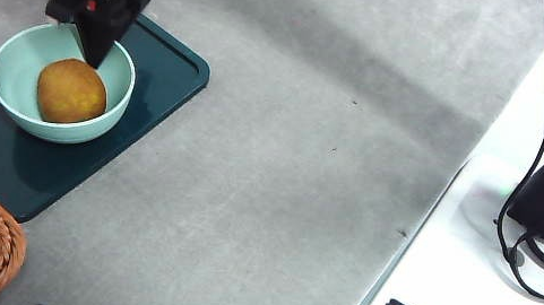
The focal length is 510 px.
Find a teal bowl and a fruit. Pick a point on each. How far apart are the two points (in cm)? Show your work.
Teal bowl: pixel (37, 46), depth ≈ 47.3 cm
Fruit: pixel (70, 88), depth ≈ 45.2 cm
Offset in the image plane ≈ 5.6 cm
Depth offset = 47.3 − 45.2 = 2.1 cm
Total distance = √(offset in the image plane² + depth offset²) = √(5.6² + 2.1²) = 6.0 cm
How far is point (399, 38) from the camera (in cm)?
63.3
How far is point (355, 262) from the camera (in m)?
0.46
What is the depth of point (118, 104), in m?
0.47
